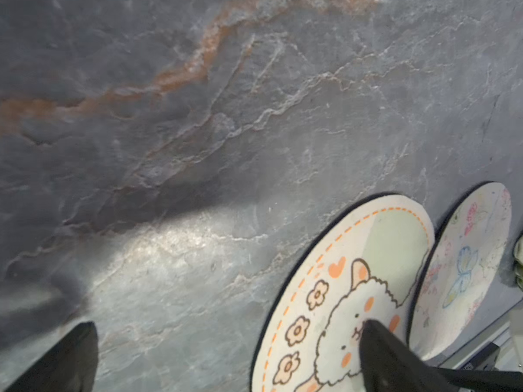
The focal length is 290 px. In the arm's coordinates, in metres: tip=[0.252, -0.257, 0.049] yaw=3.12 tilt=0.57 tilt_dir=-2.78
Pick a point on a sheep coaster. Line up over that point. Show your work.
Sheep coaster: pixel (333, 277)
Where the gripper would land: (179, 284)
Offset right in the picture ≈ 0.095 m
Offset up in the picture ≈ -0.027 m, ignoring height (the point only appears above the landing spot because of the viewpoint)
Picture right, in the arm's axes = (cos(yaw), sin(yaw)) = (cos(3.12), sin(3.12)) = (-1.000, 0.022)
Picture up, in the arm's axes = (-sin(yaw), cos(yaw)) = (-0.022, -1.000)
Move = offset right · picture right + offset up · picture up = 0.095 · (-1.000, 0.022) + (-0.027) · (-0.022, -1.000) = (-0.094, 0.029) m
Target = tip + move = (0.252, -0.257) + (-0.094, 0.029) = (0.158, -0.228) m
Distance to move = √((-0.094)² + 0.029²) = 0.098 m
Lined up already (within 0.02 m)? 0.098 ≥ 0.02, so no
